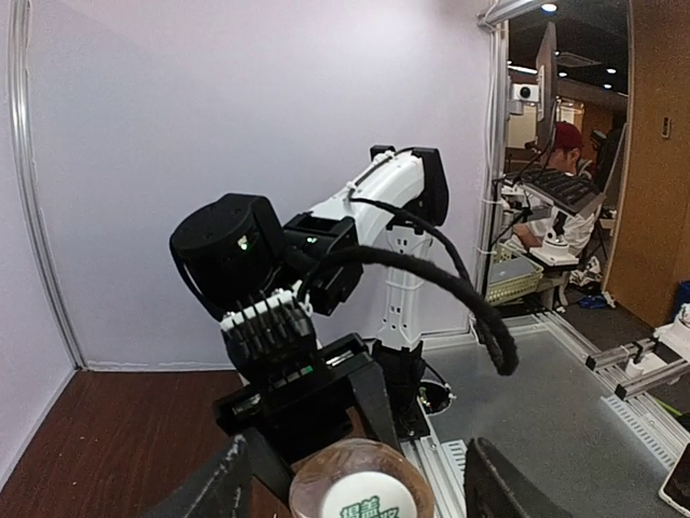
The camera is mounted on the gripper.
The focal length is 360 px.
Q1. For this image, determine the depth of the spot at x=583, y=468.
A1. I'd estimate 0.450 meters.

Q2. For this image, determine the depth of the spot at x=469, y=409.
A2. I'd estimate 0.616 meters.

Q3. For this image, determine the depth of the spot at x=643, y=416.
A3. I'd estimate 0.522 meters.

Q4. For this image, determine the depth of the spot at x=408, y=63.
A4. I'd estimate 0.619 meters.

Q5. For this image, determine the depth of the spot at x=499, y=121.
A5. I'd estimate 0.664 meters.

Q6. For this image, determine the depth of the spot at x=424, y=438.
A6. I'd estimate 0.557 meters.

